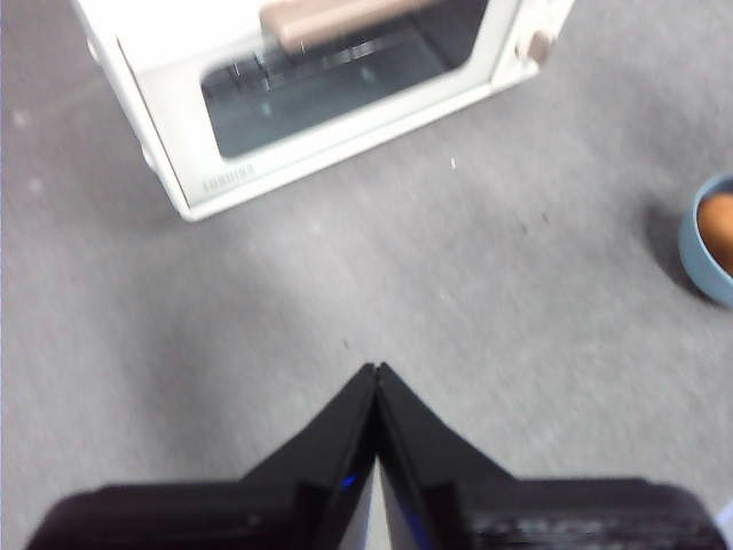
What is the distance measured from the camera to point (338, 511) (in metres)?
0.08

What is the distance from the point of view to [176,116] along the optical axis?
320mm

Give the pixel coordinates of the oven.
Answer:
(308, 87)

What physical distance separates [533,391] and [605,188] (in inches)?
8.49

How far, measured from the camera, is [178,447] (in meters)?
0.36

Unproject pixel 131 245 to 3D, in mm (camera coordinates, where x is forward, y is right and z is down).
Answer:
(424, -198, -24)

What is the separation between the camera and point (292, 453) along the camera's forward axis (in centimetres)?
8.7

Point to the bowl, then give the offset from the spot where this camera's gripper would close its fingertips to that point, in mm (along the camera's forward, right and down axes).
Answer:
(710,236), offset (305, 274, -62)

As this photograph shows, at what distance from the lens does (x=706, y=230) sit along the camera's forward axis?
1.410 feet

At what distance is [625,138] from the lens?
1.706 ft

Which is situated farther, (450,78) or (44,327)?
(450,78)

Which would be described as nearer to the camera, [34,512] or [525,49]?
[34,512]

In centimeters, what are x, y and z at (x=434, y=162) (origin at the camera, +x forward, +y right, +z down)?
(48.7, 5.6, -10.6)

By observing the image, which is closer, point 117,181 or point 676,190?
point 117,181

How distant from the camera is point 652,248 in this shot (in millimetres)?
468

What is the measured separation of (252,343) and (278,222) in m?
0.11

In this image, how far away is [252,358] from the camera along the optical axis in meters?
0.39

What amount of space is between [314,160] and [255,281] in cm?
11.1

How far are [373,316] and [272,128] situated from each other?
163 millimetres
